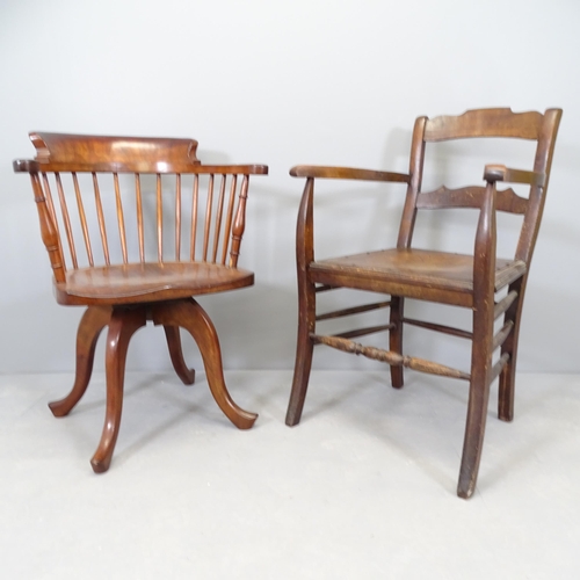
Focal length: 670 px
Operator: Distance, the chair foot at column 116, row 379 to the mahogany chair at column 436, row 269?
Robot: 79 cm.
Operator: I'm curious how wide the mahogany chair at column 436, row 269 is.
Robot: 57 cm.
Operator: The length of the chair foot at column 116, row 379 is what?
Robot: 39 cm.
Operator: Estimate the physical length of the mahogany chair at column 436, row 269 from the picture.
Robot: 90 cm.
